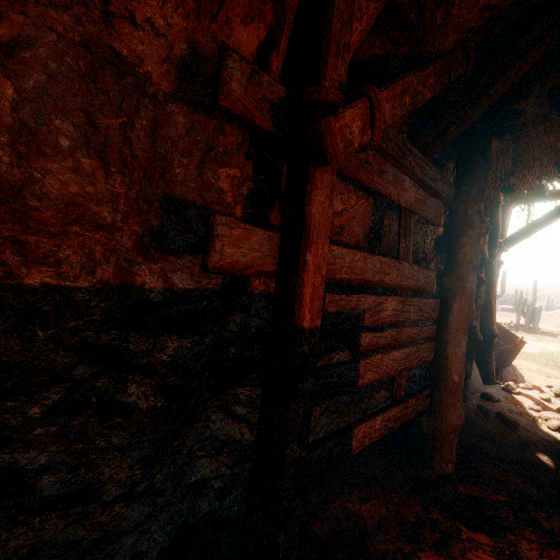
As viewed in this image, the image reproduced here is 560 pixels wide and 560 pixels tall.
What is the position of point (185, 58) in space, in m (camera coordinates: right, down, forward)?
(-0.44, -1.05, 1.32)

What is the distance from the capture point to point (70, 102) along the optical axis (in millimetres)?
1093

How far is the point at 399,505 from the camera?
267 centimetres

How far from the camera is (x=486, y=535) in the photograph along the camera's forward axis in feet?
7.55

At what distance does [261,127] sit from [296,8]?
2.14 ft

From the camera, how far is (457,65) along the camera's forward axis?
1.96 metres

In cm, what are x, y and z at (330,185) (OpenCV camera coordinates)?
(25, -47, 139)

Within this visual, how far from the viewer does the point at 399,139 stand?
2.20 m

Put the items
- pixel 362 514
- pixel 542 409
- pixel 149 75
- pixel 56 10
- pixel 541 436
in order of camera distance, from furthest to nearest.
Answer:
pixel 542 409 > pixel 541 436 > pixel 362 514 > pixel 149 75 > pixel 56 10

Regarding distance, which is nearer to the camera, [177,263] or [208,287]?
[177,263]

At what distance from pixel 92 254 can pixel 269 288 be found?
1.07 m

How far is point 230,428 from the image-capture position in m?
2.30

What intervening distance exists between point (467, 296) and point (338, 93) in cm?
264

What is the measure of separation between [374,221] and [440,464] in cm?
275

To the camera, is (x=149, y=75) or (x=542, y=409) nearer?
(x=149, y=75)

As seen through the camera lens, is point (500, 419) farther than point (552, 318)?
No

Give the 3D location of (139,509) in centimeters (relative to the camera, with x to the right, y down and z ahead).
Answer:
(-91, 149, 181)

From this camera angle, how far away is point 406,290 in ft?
8.56

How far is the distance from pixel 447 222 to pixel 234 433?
394 cm

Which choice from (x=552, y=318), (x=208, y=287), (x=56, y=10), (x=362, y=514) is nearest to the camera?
(x=56, y=10)

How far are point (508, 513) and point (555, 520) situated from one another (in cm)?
45

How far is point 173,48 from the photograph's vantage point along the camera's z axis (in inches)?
50.9

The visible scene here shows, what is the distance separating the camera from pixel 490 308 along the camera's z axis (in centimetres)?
552
